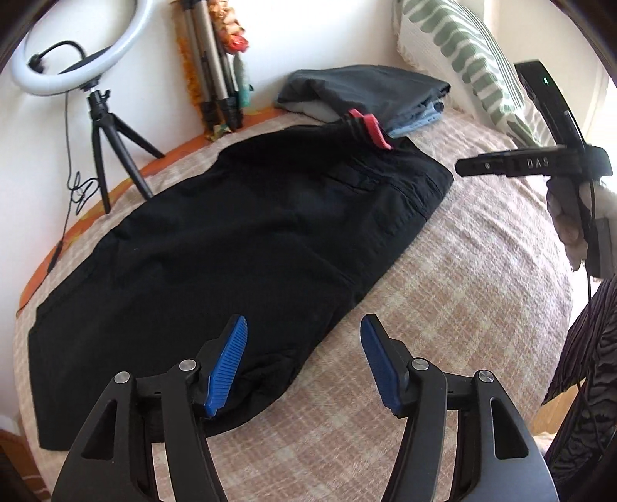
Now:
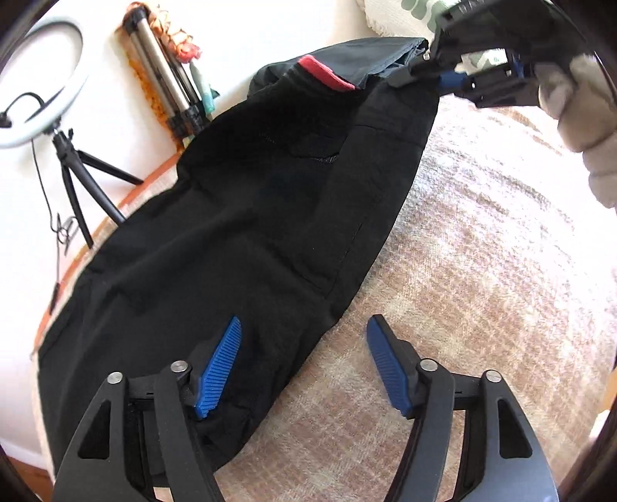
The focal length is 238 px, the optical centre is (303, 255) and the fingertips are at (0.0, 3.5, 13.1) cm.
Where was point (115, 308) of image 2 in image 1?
[143, 274]
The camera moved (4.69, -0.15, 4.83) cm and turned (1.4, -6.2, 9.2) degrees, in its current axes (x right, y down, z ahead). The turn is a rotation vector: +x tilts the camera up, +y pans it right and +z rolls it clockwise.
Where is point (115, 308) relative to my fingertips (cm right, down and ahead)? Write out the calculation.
Match in image 1: (143, 274)
Lens distortion: too large to triangulate
Depth ~ 16.6 cm
Right of the camera ~ -17.7 cm
Down from the camera ~ 4.9 cm
Offset = (right, down, depth) - fingertips = (-17.7, 4.9, 16.6) - (0.0, 3.5, 13.1) = (-17.7, 1.4, 3.5) cm
Between the fingers? no
